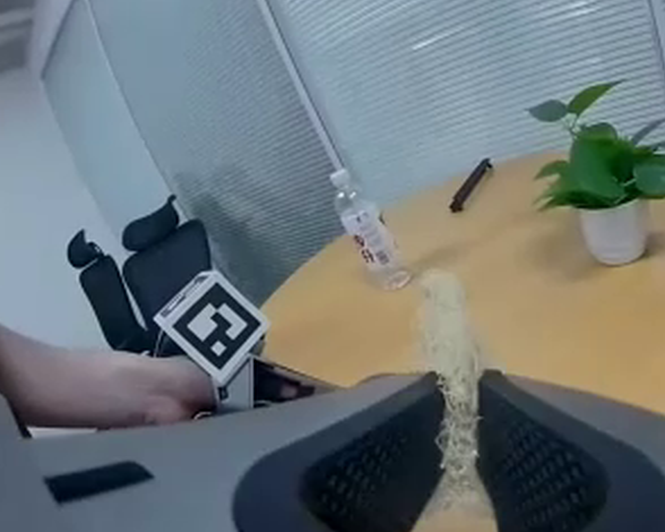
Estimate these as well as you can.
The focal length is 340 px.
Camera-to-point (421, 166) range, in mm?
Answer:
1042
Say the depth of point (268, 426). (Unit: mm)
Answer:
78
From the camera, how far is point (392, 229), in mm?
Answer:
864
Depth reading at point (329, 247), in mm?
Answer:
997
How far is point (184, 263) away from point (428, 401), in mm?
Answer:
1490
